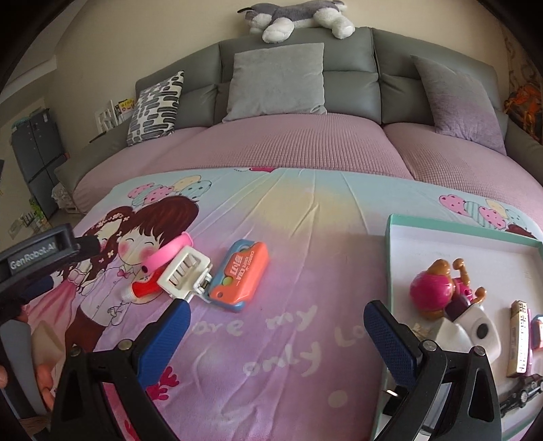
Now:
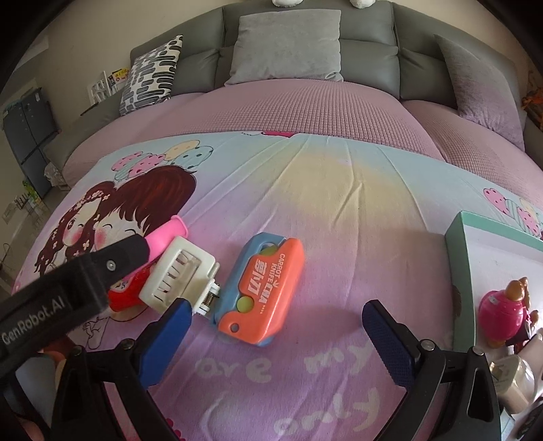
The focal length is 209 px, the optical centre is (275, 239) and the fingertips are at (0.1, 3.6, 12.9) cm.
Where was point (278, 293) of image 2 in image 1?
[249, 274]
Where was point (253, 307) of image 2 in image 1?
[232, 282]
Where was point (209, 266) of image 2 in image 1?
[206, 264]
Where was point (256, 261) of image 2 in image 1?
[236, 256]
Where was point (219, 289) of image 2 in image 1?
[212, 278]
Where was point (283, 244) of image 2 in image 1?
[253, 245]
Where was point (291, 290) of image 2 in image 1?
[257, 274]
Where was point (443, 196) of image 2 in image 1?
[391, 207]
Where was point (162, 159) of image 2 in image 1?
[171, 190]
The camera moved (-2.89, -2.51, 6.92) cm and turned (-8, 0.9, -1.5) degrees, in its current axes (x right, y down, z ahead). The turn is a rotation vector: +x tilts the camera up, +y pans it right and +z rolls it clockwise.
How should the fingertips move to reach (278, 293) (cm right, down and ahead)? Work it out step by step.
In image 1: (249, 274)
Lens distortion: small
Without the rotation = (249, 274) rotated by (8, -0.9, 1.5) degrees = (246, 244)
Disparity in y = 244 − 293 = -49 px
Pixels from centre = 244 − 239 = 5 px
Depth = (focal length × move down − pixels from centre × move ahead) ÷ disparity = (209 × (-2.51) − 5 × 6.92) ÷ (-49) = (-524.59 − 34.6) ÷ (-49) = -559.19 ÷ (-49) = 11.4 cm
Right of the camera = (x − centre x) × depth ÷ focal length = (278 − 275) × 11.4 ÷ 209 = 0.2 cm
Down from the camera = (y − centre y) × depth ÷ focal length = (293 − 239) × 11.4 ÷ 209 = 2.9 cm
From the fingertips = (right, down, depth) − fingertips = (0.2, 2.9, 11.4) − (0.1, 3.6, 12.9) = (0.1, -0.7, -1.5) cm
Would the fingertips close on that exact spot? maybe
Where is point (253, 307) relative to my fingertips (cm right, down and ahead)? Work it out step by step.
In image 1: (232, 282)
Lens distortion: small
Without the rotation = (232, 282) rotated by (8, -0.9, 1.5) degrees = (229, 251)
Disparity in y = 251 − 307 = -56 px
Pixels from centre = 251 − 239 = 12 px
Depth = (focal length × move down − pixels from centre × move ahead) ÷ disparity = (209 × (-2.51) − 12 × 6.92) ÷ (-56) = (-524.59 − 83.04) ÷ (-56) = -607.63 ÷ (-56) = 10.9 cm
Right of the camera ≈ -1.2 cm
Down from the camera ≈ 3.7 cm
From the fingertips = (right, down, depth) − fingertips = (-1.2, 3.7, 10.9) − (0.1, 3.6, 12.9) = (-1.3, 0.1, -2.0) cm
Would the fingertips close on that exact spot? yes
